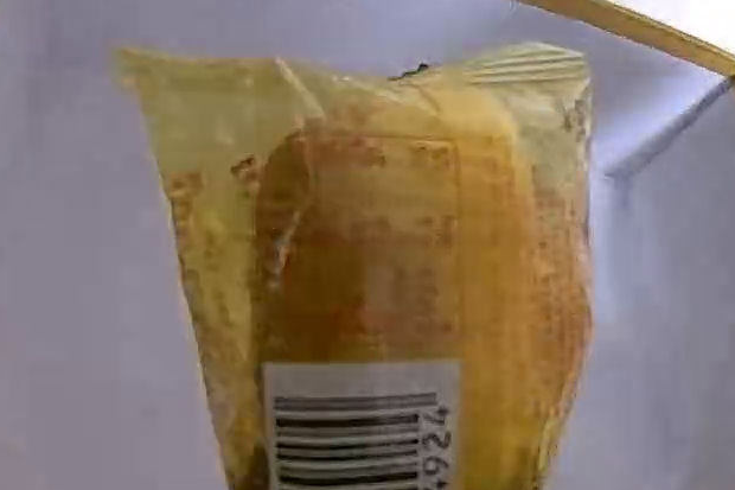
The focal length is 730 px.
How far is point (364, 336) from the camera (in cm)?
8.5
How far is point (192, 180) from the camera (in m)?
0.09
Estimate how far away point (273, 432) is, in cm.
8.6
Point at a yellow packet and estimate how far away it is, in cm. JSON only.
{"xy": [383, 250], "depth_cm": 8.4}
